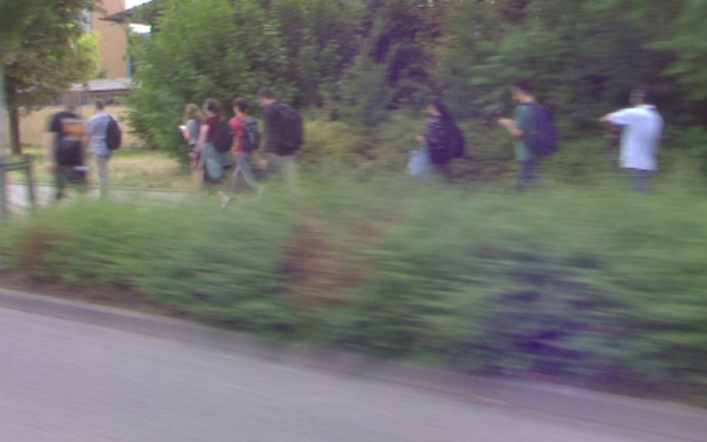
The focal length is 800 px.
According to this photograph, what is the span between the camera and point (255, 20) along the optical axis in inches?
783

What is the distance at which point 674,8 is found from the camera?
966 centimetres

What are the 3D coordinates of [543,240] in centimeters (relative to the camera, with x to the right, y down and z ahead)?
(114, 11, 474)

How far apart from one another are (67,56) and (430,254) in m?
31.1

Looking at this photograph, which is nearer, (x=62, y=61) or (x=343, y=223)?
(x=343, y=223)

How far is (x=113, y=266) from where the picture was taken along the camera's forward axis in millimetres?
6837

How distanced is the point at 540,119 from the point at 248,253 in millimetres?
4106

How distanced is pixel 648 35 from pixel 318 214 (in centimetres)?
755

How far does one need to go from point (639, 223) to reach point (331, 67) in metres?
17.1

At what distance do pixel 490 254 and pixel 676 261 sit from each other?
127 cm

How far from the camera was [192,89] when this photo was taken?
65.0 ft

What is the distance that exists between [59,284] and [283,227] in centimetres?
268

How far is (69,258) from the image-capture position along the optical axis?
7.36m

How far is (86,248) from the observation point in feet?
23.6

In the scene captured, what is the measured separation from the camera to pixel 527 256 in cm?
460

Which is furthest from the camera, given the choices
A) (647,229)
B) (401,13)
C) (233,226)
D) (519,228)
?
(401,13)

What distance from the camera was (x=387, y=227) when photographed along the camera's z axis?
517 cm

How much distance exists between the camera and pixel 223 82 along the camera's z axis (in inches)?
769

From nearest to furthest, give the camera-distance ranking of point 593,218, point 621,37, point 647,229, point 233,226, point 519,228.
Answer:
point 647,229
point 593,218
point 519,228
point 233,226
point 621,37

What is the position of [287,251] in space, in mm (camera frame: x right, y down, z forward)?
(-458, 198, 5755)

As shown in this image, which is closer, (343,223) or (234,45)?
(343,223)

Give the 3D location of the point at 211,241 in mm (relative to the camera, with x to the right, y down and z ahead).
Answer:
(-1030, 139, 6061)

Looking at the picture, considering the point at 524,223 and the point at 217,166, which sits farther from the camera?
the point at 217,166
